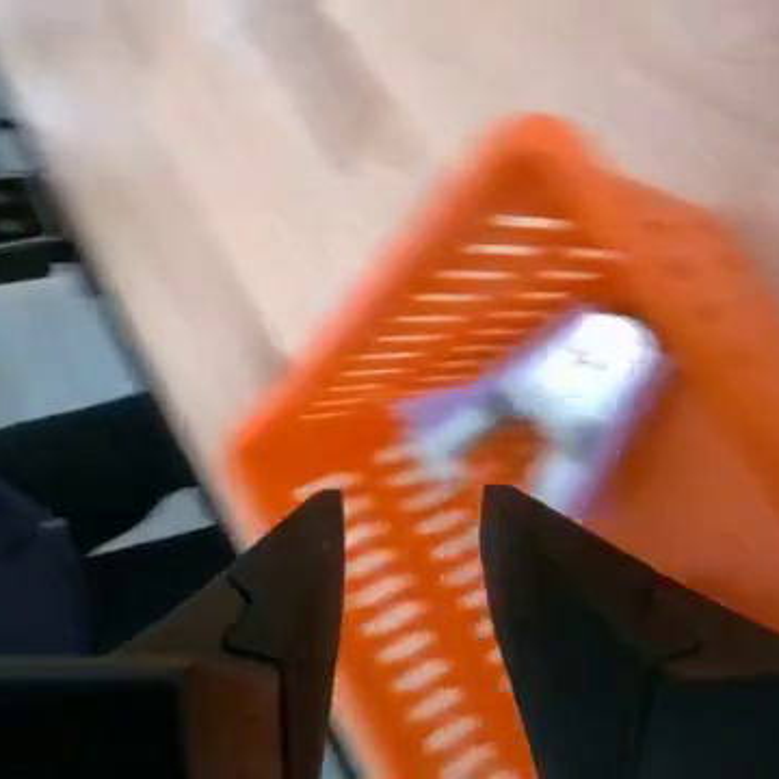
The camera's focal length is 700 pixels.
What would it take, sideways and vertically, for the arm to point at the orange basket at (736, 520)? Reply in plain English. 6.7 centimeters right and 1.6 centimeters down to line up with the orange basket.
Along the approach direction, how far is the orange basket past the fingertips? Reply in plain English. 2.4 centimeters in the pointing direction.
